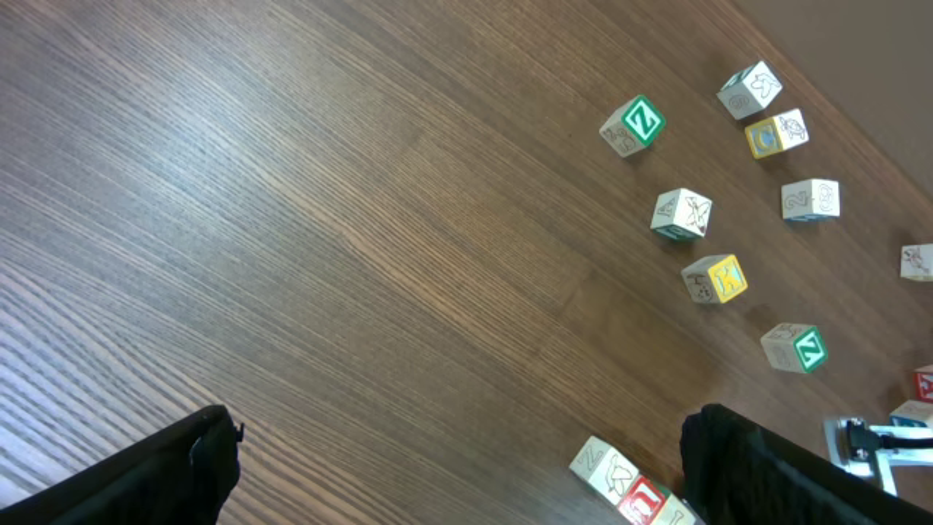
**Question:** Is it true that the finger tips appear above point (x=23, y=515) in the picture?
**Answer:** Yes.

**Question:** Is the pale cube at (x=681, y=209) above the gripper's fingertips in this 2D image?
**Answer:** Yes.

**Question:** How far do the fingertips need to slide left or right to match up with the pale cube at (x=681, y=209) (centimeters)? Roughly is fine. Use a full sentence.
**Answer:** To line the gripper up with the pale cube at (x=681, y=209), it needs to move 16 centimeters right.

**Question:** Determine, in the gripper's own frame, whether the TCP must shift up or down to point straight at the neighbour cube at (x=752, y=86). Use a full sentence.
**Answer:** In the gripper's own frame, pointing straight at the neighbour cube at (x=752, y=86) requires the gripper to move up.

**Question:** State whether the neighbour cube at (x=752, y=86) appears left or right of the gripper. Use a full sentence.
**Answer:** Measured against the claw, the neighbour cube at (x=752, y=86) lies right.

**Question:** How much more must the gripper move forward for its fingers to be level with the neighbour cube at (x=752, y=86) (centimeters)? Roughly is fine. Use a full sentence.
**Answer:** Only counting the approach direction, the neighbour cube at (x=752, y=86) is forward of the fingertip plane by 34 centimeters.

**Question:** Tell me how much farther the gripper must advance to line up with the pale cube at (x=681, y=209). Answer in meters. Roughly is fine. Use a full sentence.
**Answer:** Ignoring sideways offset, the pale cube at (x=681, y=209) is ahead of the fingertips along the approach axis by 0.27 meters.

